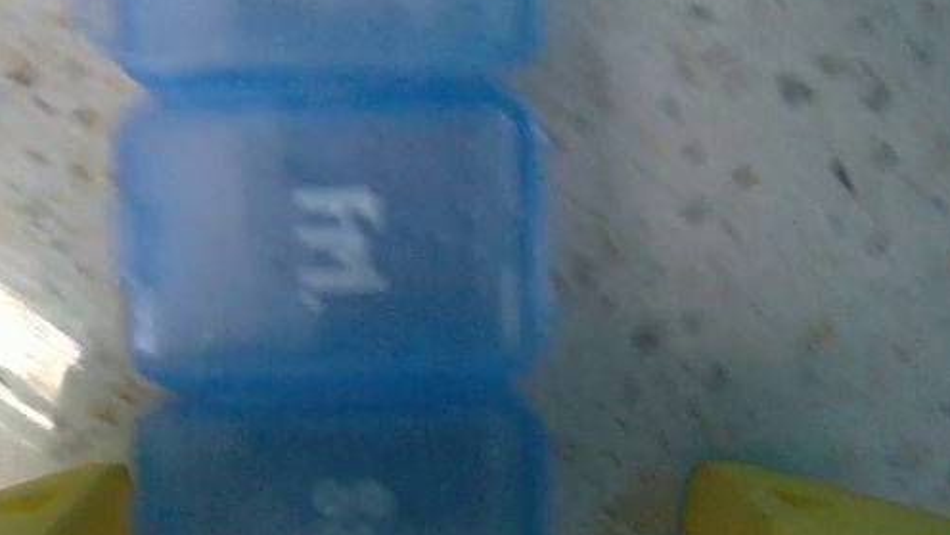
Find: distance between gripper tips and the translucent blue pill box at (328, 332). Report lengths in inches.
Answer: 0.9 inches.
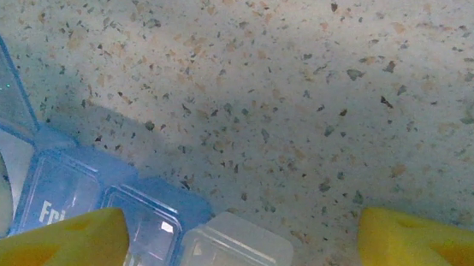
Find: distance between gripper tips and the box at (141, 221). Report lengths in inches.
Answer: 1.1 inches.
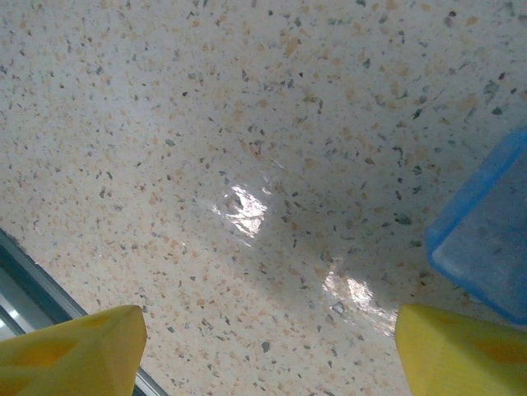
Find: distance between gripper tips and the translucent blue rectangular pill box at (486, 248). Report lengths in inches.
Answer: 2.5 inches.
